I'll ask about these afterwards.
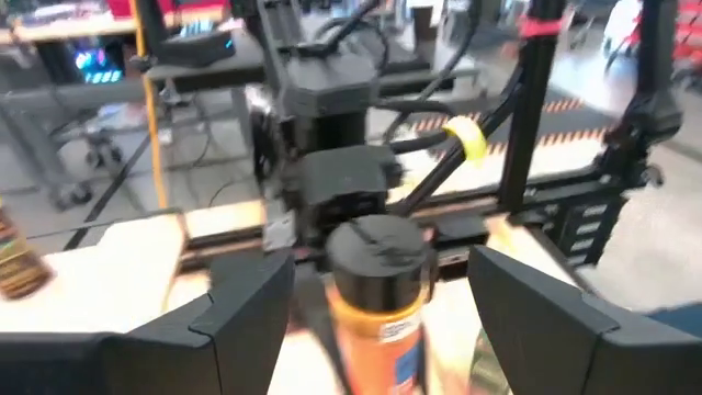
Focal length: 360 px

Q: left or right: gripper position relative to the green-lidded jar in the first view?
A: right
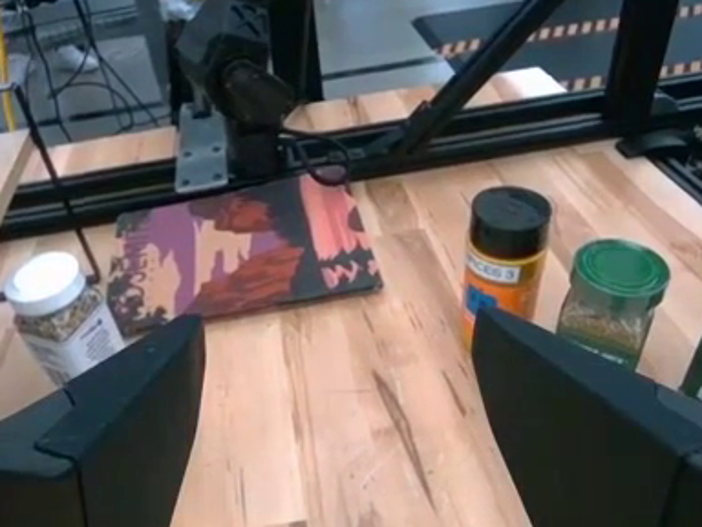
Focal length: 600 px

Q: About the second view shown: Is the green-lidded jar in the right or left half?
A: right
